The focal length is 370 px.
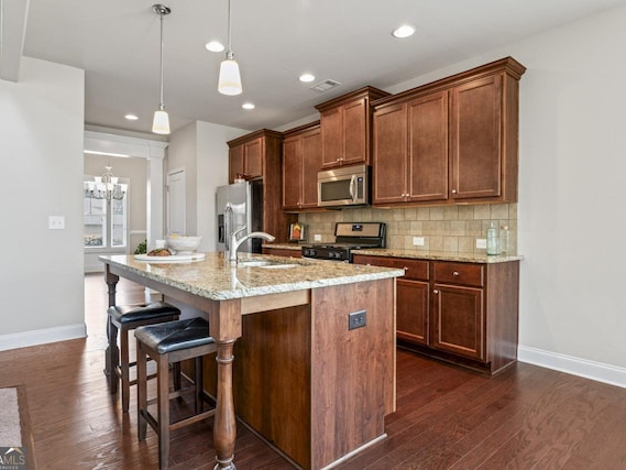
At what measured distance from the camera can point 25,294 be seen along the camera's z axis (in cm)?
339

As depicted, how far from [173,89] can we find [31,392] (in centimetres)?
320

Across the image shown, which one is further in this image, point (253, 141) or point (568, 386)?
point (253, 141)

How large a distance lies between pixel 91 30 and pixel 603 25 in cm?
384

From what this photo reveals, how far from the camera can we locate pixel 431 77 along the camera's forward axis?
12.2 ft

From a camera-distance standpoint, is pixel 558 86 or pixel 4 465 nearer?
pixel 4 465

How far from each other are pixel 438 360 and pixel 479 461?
1.39 metres

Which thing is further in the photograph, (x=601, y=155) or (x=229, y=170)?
(x=229, y=170)

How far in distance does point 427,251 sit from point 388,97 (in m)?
1.56

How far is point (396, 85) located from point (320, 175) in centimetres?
128

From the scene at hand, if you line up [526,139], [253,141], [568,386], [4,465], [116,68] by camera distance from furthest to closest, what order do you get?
1. [253,141]
2. [116,68]
3. [526,139]
4. [568,386]
5. [4,465]

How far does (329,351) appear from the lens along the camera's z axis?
1667mm

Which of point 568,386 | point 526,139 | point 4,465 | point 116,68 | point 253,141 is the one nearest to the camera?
point 4,465

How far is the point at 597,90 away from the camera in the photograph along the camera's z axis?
8.88 feet

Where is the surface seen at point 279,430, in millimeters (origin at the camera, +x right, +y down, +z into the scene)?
(-157, 930, 1771)

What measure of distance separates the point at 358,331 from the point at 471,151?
79.8 inches

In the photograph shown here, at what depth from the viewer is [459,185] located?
3.16 m

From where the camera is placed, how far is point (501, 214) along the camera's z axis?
127 inches

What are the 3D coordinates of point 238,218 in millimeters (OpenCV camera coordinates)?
(-1007, -221, 5005)

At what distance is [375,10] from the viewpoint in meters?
2.68

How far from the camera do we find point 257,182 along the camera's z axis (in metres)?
5.21

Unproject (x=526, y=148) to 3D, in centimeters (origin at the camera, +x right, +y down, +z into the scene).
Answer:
(174, -71, 306)

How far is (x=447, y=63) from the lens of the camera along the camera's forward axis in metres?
3.52
